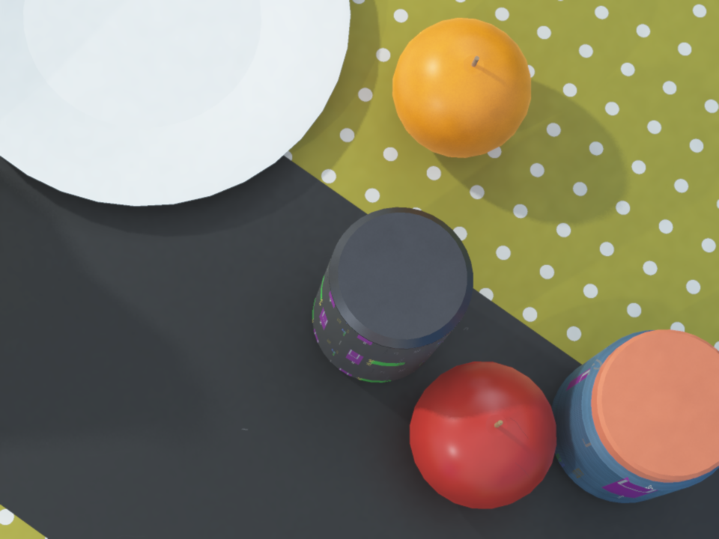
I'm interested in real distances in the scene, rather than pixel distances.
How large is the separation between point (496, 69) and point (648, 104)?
130mm

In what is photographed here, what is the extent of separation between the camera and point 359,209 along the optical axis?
89.3cm

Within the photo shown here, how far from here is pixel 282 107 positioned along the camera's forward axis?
0.888 metres

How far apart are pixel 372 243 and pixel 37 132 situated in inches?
8.72

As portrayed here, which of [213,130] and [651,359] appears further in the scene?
[213,130]

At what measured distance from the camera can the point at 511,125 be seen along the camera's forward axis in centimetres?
86.2

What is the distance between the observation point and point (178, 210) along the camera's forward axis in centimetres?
88.1

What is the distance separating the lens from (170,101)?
2.926 feet

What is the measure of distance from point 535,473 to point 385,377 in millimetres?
101

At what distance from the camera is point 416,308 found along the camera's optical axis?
30.28 inches

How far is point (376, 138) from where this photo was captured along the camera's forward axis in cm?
90.5

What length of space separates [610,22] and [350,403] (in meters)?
0.288

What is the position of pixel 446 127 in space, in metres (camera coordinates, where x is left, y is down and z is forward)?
(-0.049, -0.079, 0.851)

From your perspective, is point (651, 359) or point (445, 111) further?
point (445, 111)

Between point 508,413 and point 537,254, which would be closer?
point 508,413

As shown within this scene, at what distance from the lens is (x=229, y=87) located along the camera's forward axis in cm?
89.8

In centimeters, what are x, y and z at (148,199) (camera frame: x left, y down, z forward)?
(11.9, -3.9, 86.1)
